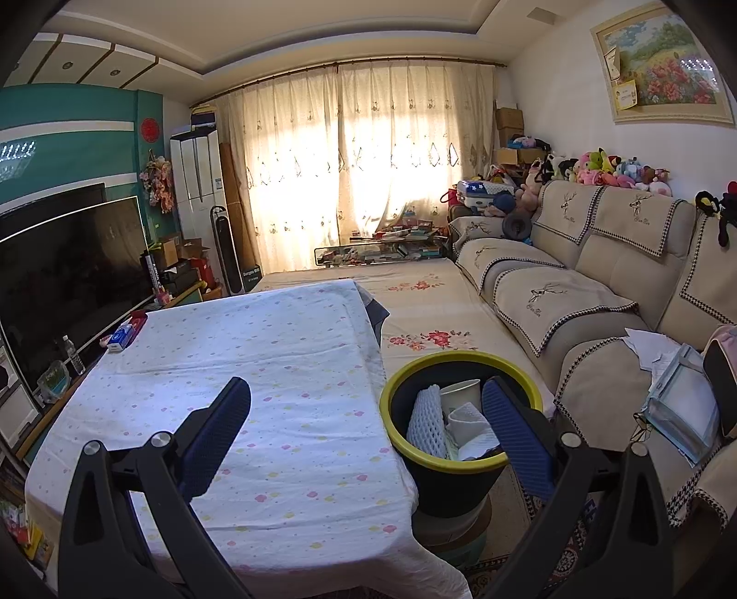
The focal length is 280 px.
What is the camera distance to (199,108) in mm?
1914

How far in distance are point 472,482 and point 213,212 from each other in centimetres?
266.4

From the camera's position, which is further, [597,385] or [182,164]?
[182,164]

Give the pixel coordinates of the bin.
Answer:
(406, 453)

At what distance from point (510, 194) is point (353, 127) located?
163.9 centimetres

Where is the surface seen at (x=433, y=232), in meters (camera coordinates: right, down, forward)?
(0.640, -0.657, 2.615)

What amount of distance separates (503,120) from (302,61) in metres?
2.093

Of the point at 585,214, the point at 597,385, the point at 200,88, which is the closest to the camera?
the point at 597,385

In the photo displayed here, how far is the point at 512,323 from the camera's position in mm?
1178

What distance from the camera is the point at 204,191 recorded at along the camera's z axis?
7.430 feet

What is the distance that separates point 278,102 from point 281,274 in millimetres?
1854

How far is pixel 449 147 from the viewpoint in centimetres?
249.8

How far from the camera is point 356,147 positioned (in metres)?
2.560

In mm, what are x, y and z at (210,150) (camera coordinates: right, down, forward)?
(-1521, -1463, 2167)

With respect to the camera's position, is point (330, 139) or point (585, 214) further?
point (330, 139)

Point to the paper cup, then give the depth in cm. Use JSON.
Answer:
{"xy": [460, 393], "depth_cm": 41.0}

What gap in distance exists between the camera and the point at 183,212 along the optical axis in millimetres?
2224

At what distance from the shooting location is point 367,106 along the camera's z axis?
2355 millimetres

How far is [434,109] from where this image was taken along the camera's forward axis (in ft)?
7.649
